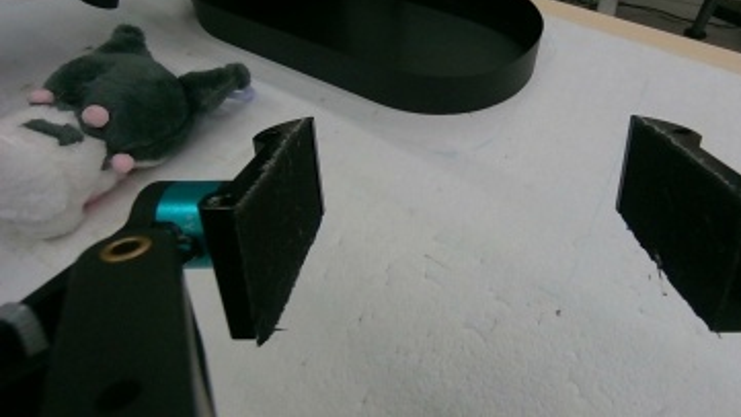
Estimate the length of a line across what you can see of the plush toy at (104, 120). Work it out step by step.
Physical size ~ 6.2 cm
Edges: (63, 65), (139, 167)
Apparent size = sqrt((139 - 63)**2 + (167 - 65)**2) = 127 px
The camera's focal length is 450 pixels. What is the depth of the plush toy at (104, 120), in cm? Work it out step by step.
Distance from the camera = focal length * physical size / apparent size = 450 * 6.2 / 127 = 22.0 cm
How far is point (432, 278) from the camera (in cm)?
20.7
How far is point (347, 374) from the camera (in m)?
0.176
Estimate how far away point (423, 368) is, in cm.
17.8
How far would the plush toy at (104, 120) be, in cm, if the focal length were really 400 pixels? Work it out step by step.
Distance from the camera = focal length * physical size / apparent size = 400 * 6.2 / 127 = 19.5 cm
